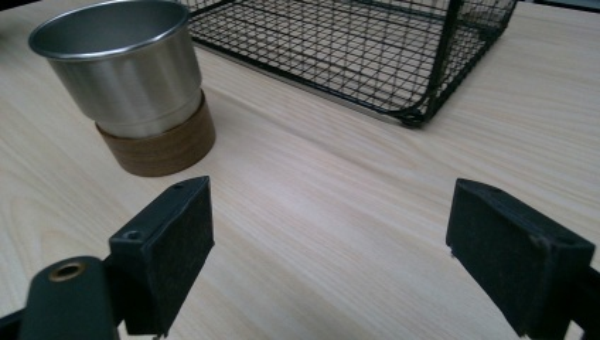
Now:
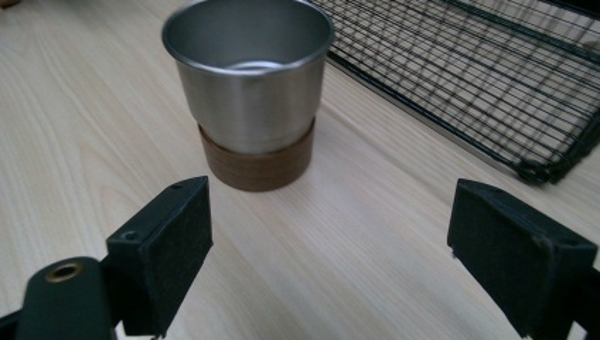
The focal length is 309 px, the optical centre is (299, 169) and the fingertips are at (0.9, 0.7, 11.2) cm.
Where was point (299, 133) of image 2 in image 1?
[188, 110]
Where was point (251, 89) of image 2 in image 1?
[123, 68]
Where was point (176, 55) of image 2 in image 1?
[44, 53]
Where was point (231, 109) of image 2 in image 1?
[112, 92]
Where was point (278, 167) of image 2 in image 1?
[176, 146]
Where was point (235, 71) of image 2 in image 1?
[102, 53]
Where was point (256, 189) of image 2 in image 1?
[162, 173]
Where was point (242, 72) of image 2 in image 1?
[109, 52]
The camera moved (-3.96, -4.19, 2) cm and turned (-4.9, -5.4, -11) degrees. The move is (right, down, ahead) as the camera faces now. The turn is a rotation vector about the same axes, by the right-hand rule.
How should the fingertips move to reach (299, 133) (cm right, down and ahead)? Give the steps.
In image 1: (188, 110)
Lens distortion: small
Corrected for the turn = (188, 110) rotated by (4.9, 5.4, 11) degrees = (233, 67)
Shift in x = 233 - 299 = -66 px
Pixels from centre = 233 - 299 = -66 px
Depth = (focal length × move right - pixels from centre × move ahead) / shift = (309 × (-3.96) - (-66) × 2) / (-66) = (-1223.64 - (-132)) / (-66) = -1091.64 / (-66) = 16.5 cm
Right of the camera = (x - centre x) × depth / focal length = (299 - 299) × 16.5 / 309 = 0.0 cm
Down from the camera = (y - centre y) × depth / focal length = (133 - 169) × 16.5 / 309 = -1.9 cm
Offset = (right, down, depth) - fingertips = (0.0, -1.9, 16.5) - (0.9, 0.7, 11.2) = (-0.9, -2.6, 5.3) cm
Between the fingers? no
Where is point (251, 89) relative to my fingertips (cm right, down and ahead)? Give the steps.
In image 1: (123, 68)
Lens distortion: small
Corrected for the turn = (123, 68) rotated by (4.9, 5.4, 11) degrees = (178, 14)
Shift in y = 14 - 89 = -75 px
Pixels from centre = 14 - 169 = -155 px
Depth = (focal length × move down - pixels from centre × move ahead) / shift = (309 × (-4.19) - (-155) × 2) / (-75) = (-1294.71 - (-310)) / (-75) = -984.71 / (-75) = 13.1 cm
Right of the camera = (x - centre x) × depth / focal length = (251 - 299) × 13.1 / 309 = -2.0 cm
Down from the camera = (y - centre y) × depth / focal length = (89 - 169) × 13.1 / 309 = -3.4 cm
Offset = (right, down, depth) - fingertips = (-2.0, -3.4, 13.1) - (0.9, 0.7, 11.2) = (-2.9, -4.1, 1.9) cm
Between the fingers? no
